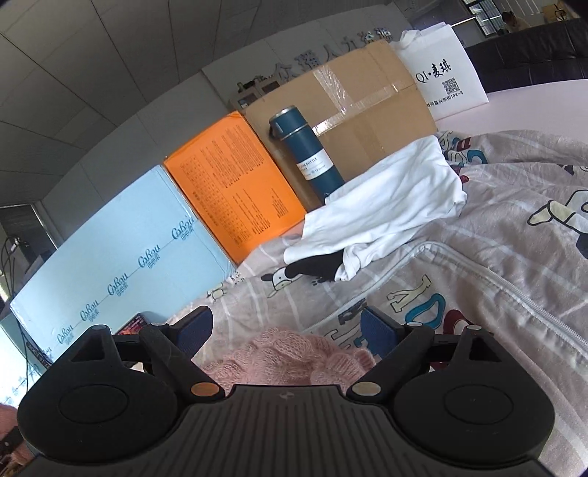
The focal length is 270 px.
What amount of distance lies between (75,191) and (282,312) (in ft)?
14.541

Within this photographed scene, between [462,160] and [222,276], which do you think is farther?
[222,276]

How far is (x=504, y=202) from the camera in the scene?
0.176 m

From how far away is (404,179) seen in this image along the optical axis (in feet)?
1.150

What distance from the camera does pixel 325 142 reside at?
1.857ft

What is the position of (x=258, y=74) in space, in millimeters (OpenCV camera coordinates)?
(-402, -2642, 3678)

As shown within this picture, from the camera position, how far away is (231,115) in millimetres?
523

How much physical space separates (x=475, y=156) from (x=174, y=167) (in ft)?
1.785

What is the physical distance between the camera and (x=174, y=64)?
2.808 meters

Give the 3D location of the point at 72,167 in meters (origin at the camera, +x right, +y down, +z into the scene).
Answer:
(-3.276, -1.196, 3.196)

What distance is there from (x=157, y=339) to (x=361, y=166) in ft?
1.953

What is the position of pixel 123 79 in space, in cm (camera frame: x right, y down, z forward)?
(-184.7, -188.9, 232.5)

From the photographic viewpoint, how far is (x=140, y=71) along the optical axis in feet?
7.969

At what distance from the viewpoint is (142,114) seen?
3.408 m

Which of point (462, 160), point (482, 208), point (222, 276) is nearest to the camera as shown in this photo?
point (482, 208)

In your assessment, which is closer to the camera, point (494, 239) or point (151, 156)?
point (494, 239)

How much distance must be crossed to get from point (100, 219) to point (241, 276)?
298mm

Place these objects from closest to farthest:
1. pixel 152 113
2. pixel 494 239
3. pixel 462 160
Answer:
pixel 494 239
pixel 462 160
pixel 152 113

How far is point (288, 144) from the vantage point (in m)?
0.499

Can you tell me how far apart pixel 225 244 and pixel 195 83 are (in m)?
4.030

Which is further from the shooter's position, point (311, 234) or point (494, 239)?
point (311, 234)

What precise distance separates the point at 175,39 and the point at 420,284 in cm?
337.4

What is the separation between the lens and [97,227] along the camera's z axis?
0.431 meters
